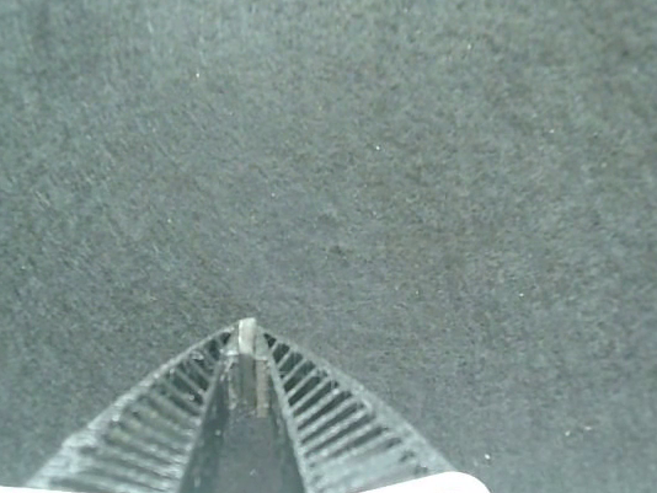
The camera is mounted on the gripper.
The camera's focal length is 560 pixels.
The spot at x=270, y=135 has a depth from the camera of 148 mm.
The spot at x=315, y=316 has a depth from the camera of 143 mm.
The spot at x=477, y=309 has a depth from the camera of 141 mm.
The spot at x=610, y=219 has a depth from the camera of 140 mm.
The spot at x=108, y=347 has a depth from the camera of 145 mm.
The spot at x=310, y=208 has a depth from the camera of 146 mm.
